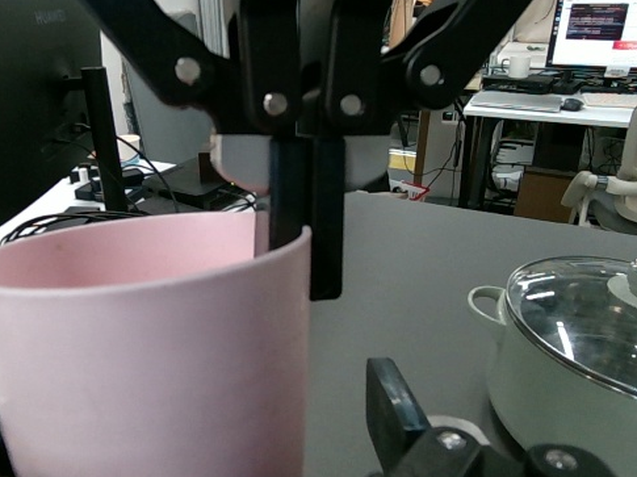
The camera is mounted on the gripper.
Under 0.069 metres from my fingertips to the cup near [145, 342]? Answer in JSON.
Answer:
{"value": false}
